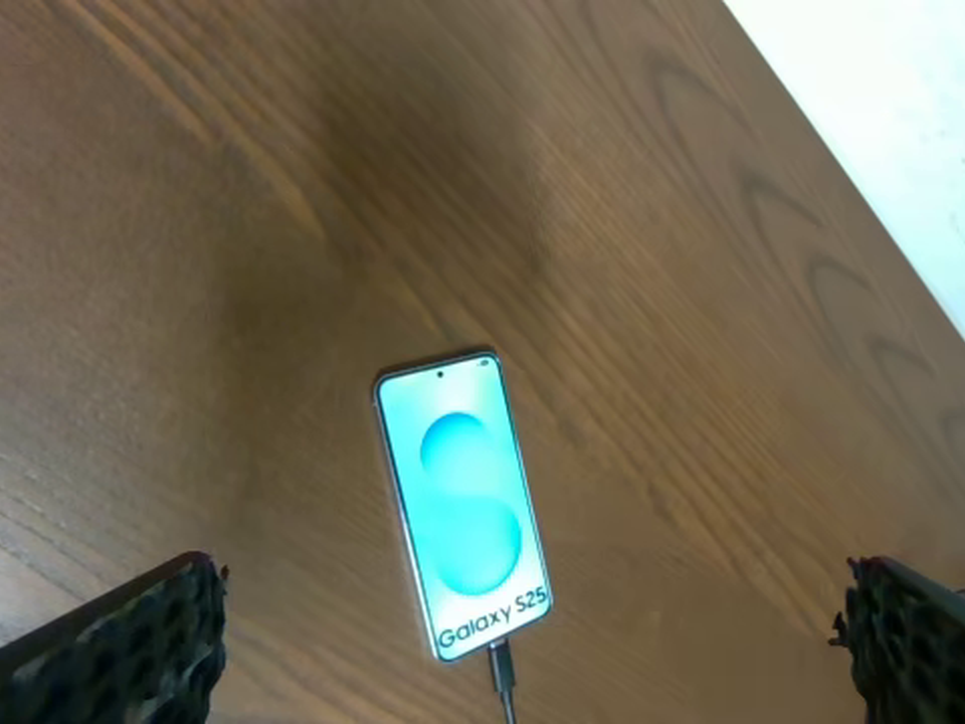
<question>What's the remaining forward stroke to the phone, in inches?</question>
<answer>Approximately 7.5 inches.</answer>
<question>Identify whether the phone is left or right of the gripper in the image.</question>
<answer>Left.</answer>
